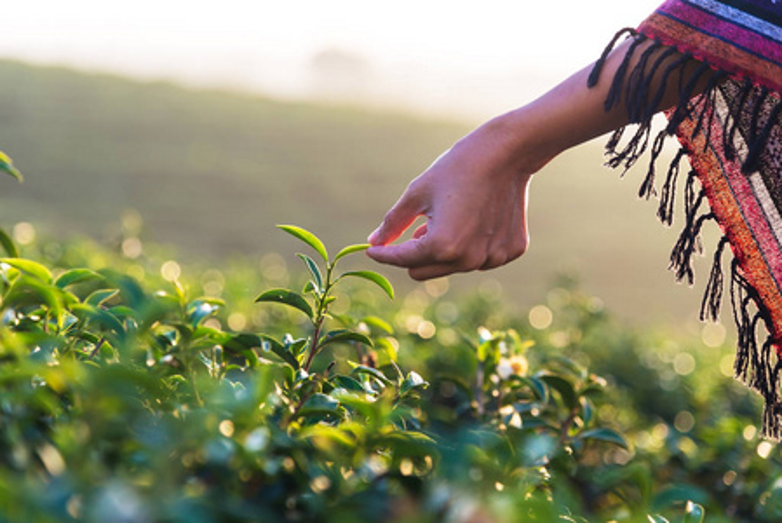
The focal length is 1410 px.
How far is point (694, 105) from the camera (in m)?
1.39
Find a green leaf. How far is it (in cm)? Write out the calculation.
Location: (286, 300)
Edge pixels: (260, 295), (310, 307)
Span in pixels = √((310 - 260)² + (307 - 295)²) = 51 px
Real span ≈ 4.6 cm
Depth = focal length × real span / span in pixels = 1410 × 4.6 / 51 = 127.2 cm
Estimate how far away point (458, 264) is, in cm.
132.2
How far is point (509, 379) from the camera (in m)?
1.49
